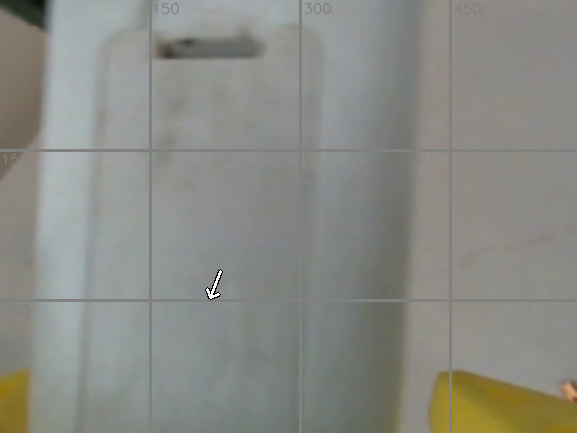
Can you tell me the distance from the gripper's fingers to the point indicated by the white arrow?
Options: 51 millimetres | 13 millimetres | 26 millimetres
51 millimetres
